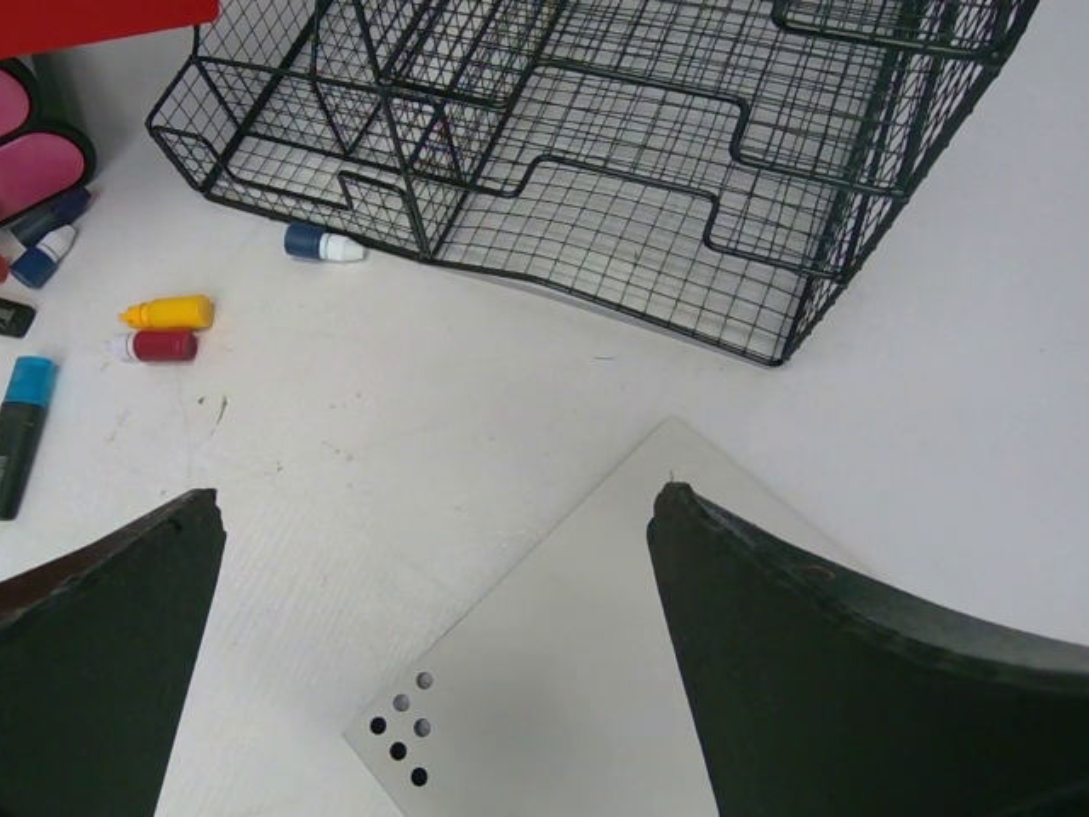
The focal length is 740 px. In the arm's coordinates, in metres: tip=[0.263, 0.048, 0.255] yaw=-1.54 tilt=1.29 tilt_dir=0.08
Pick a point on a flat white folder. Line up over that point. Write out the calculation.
Flat white folder: pixel (570, 645)
Going straight down, the gripper lands at: (524, 635)
Error right in the image ≈ 0.023 m
Error up in the image ≈ -0.006 m
Image right, in the arm's axes = (cos(yaw), sin(yaw)) = (cos(-1.54), sin(-1.54)) = (0.031, -1.000)
Image up, in the arm's axes = (-sin(yaw), cos(yaw)) = (1.000, 0.031)
Move = error right × image right + error up × image up = 0.023 × (0.031, -1.000) + (-0.006) × (1.000, 0.031) = (-0.005, -0.023) m
Target = tip + move = (0.263, 0.048) + (-0.005, -0.023) = (0.258, 0.025) m
Length of the move = √((-0.005)² + (-0.023)²) = 0.024 m
Lined up already (within 0.02 m)? 0.024 ≥ 0.02, so no
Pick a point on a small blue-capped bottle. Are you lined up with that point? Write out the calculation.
Small blue-capped bottle: pixel (324, 244)
Going straight down, the gripper lands at: (524, 635)
Error right in the image ≈ -0.117 m
Error up in the image ≈ 0.242 m
Image right, in the arm's axes = (cos(yaw), sin(yaw)) = (cos(-1.54), sin(-1.54)) = (0.031, -1.000)
Image up, in the arm's axes = (-sin(yaw), cos(yaw)) = (1.000, 0.031)
Move = error right × image right + error up × image up = -0.117 × (0.031, -1.000) + 0.242 × (1.000, 0.031) = (0.238, 0.125) m
Target = tip + move = (0.263, 0.048) + (0.238, 0.125) = (0.501, 0.173) m
Length of the move = √(0.238² + 0.125²) = 0.269 m
Lined up (within 0.02 m)? 0.269 ≥ 0.02, so no
